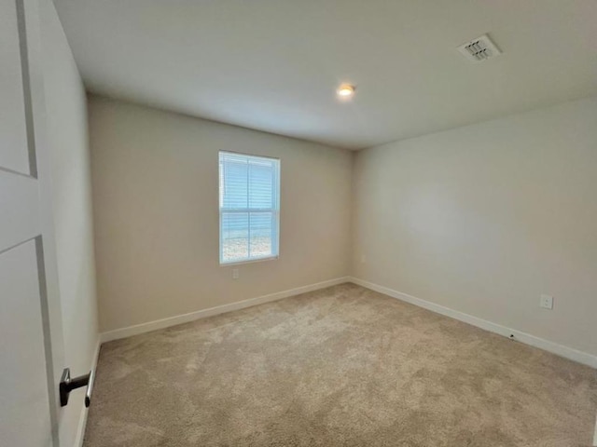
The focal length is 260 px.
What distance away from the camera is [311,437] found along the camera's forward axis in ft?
4.87

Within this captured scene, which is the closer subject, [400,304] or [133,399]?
[133,399]

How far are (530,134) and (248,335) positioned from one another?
11.2ft

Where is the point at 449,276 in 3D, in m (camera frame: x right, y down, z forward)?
(1.85, 0.65, 3.17)

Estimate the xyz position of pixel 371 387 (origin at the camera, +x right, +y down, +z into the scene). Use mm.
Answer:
(536, 1206, 1890)

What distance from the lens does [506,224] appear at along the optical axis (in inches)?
106

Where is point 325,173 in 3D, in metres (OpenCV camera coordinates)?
(0.41, -0.78, 4.02)

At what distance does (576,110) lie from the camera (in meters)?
2.25

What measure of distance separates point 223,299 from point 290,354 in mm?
1237

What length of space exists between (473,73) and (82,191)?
2.96m

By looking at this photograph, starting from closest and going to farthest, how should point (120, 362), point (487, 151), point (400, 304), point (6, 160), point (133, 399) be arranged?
1. point (6, 160)
2. point (133, 399)
3. point (120, 362)
4. point (487, 151)
5. point (400, 304)

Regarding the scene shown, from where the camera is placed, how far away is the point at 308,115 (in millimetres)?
2744

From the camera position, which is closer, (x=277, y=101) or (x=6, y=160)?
(x=6, y=160)

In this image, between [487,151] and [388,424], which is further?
[487,151]

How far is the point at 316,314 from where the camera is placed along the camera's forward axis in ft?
10.3

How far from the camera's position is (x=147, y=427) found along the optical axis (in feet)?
5.06

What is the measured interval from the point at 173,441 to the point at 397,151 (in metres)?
3.83

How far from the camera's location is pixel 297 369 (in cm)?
210

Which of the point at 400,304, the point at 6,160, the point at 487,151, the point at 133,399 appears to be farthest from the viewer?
the point at 400,304

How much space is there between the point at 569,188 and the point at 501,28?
1.78 meters

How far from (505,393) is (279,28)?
284 centimetres

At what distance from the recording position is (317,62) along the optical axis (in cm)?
176

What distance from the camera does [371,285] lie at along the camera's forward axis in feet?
13.5
